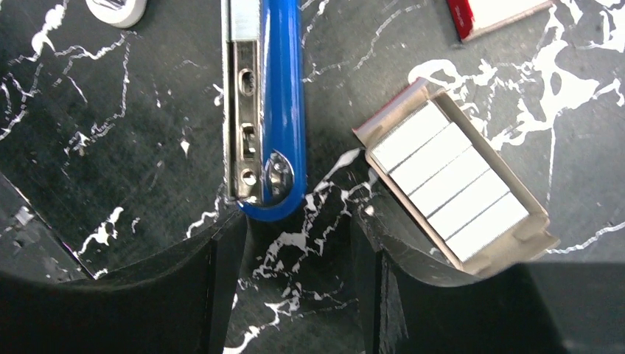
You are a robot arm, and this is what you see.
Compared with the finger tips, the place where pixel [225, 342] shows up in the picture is lower.
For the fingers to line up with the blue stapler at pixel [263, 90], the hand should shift 0.012m left.
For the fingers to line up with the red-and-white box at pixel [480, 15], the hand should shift 0.072m right.
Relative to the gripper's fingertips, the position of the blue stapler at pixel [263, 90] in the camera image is higher.
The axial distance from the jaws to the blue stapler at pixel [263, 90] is 0.028m.
